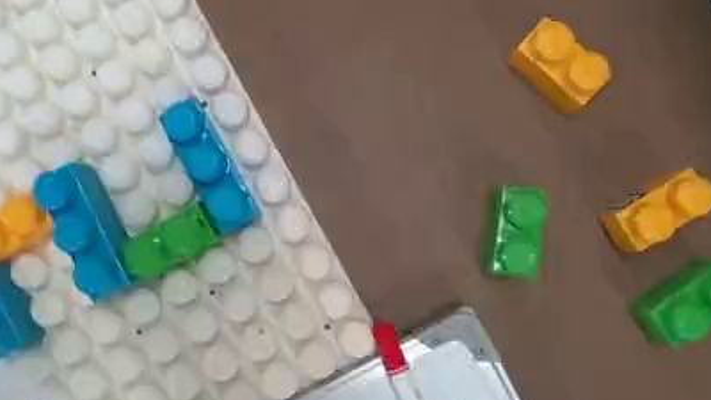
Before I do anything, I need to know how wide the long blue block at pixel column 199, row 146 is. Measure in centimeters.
~3.1 cm
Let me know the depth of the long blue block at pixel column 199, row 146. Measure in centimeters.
~46.0 cm
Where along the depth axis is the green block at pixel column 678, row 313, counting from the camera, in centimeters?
~46.3 cm
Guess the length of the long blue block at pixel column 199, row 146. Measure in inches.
~3.8 in
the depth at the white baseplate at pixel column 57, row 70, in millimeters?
~510 mm
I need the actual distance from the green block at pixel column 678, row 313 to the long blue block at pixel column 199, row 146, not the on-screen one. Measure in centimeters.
~34.2 cm
